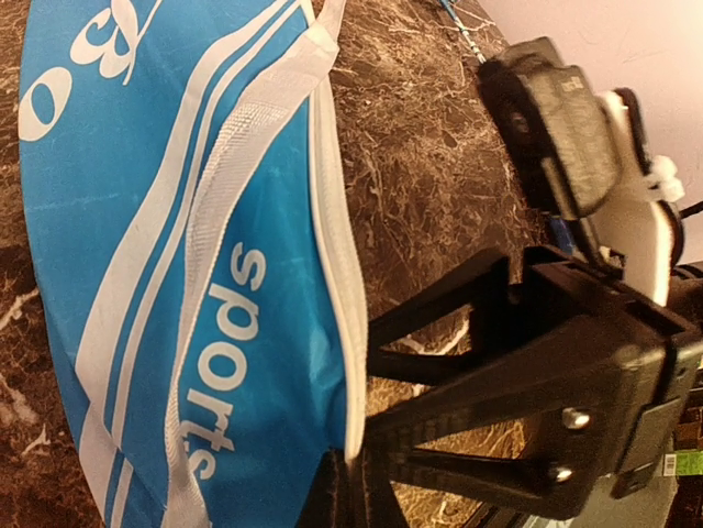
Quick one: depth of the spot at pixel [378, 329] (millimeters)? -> About 150 millimeters.
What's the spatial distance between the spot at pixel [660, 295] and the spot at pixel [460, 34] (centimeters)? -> About 38.7 centimeters.
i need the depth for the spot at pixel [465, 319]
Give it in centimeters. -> About 24.1 centimeters.
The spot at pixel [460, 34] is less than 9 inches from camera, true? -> No.
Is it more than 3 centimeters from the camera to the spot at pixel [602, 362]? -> Yes.
